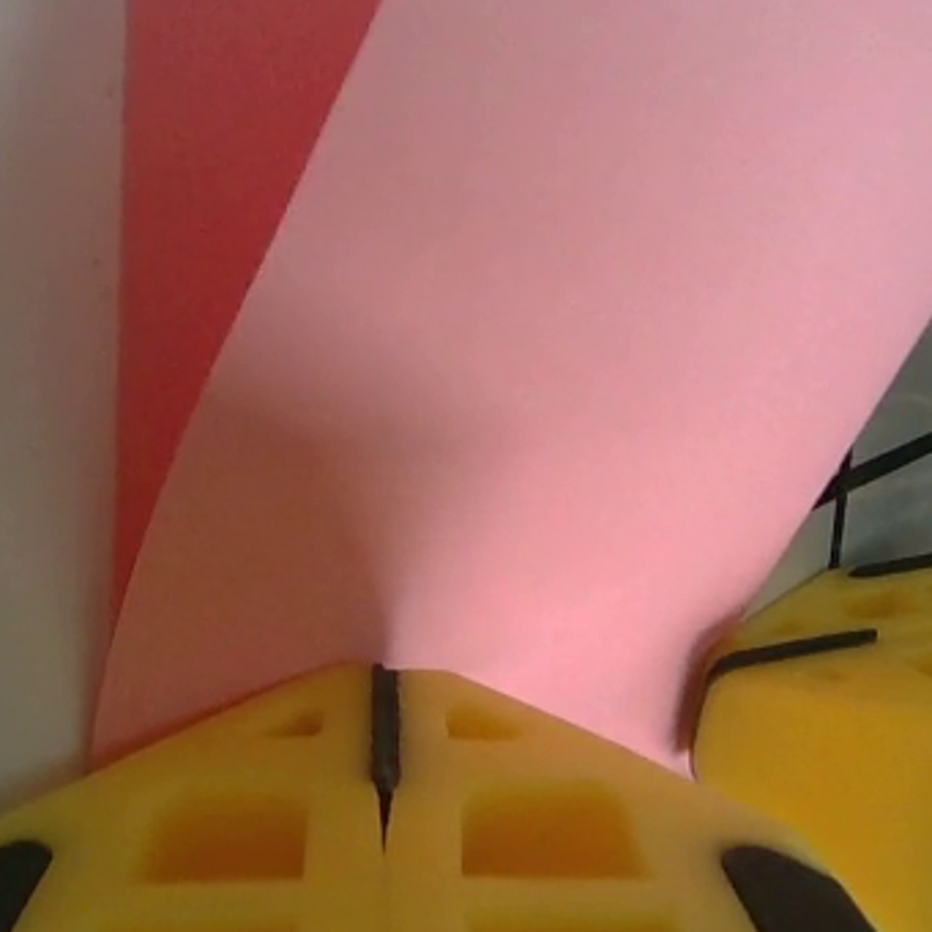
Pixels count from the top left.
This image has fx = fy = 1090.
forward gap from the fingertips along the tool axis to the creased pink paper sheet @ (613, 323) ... 0.02 m
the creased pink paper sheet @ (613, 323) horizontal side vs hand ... right
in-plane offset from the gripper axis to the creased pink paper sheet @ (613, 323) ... 0.02 m right, 0.03 m up
